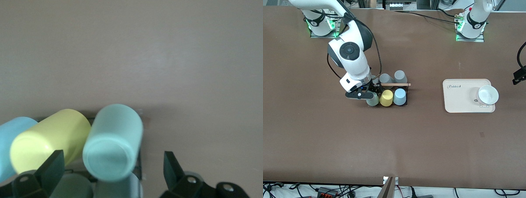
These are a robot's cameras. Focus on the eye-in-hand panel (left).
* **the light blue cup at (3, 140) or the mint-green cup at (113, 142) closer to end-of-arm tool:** The mint-green cup.
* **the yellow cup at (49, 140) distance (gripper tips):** 0.077 m.
